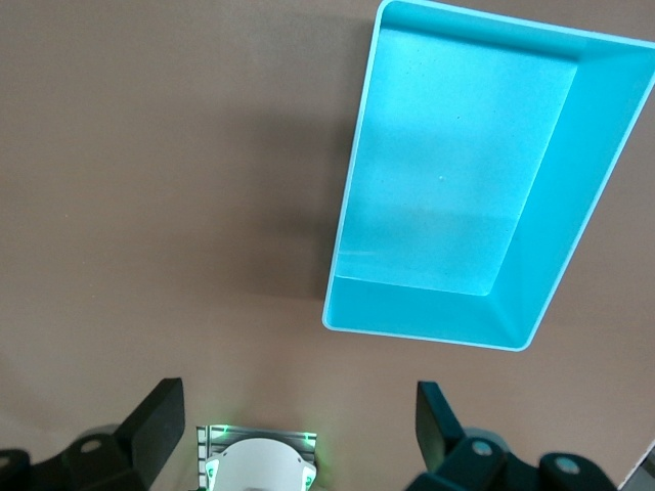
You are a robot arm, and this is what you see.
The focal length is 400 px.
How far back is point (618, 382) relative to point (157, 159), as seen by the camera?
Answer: Around 16.6 centimeters
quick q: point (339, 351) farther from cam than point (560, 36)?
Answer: Yes
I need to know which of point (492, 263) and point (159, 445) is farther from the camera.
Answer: Point (492, 263)
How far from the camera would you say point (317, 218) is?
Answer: Around 48.4 centimeters
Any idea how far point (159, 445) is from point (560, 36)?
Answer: Around 40.2 centimeters
